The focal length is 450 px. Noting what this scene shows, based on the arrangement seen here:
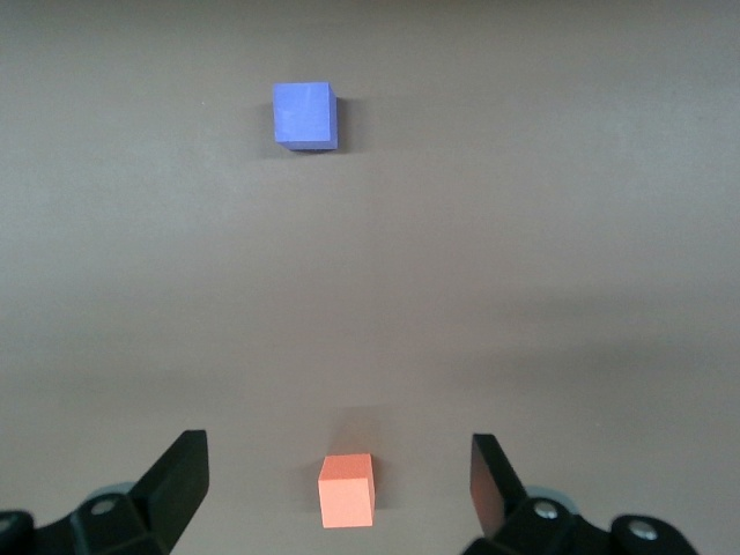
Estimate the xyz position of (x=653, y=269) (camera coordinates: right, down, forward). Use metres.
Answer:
(0.337, -0.011, 0.533)

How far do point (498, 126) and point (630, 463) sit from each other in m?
0.455

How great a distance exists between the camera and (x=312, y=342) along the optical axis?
56.5cm

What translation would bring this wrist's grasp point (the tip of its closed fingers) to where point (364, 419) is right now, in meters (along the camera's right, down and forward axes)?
(0.000, 0.120, 0.412)

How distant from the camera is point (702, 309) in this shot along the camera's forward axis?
53.7cm

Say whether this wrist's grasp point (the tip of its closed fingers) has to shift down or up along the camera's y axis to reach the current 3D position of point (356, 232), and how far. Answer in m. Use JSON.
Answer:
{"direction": "up", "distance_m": 0.116}

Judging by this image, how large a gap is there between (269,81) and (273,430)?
0.435 metres

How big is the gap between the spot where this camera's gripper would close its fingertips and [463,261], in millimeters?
405

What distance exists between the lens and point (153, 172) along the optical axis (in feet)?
1.784

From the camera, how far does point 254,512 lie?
1.977 ft

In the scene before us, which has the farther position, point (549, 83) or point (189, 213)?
point (189, 213)

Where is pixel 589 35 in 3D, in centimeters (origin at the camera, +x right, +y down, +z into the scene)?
(24.4, -27.6, 50.0)

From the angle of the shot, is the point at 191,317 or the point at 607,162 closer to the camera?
the point at 607,162

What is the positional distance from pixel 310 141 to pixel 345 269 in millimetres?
157

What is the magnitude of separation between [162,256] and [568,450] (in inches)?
22.47

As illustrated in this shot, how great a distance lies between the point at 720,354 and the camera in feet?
1.782

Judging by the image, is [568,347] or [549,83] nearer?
[549,83]

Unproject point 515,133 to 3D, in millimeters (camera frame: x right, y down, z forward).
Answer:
(165, -170, 518)

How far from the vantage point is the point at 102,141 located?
54.1 centimetres

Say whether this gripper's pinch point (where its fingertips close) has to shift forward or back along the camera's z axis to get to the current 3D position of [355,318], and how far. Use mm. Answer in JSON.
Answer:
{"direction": "forward", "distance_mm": 394}

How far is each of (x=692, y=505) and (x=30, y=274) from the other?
902mm

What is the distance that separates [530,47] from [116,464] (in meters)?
0.742

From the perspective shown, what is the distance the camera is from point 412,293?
0.550m

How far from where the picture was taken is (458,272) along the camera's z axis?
544mm

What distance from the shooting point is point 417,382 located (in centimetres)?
56.6
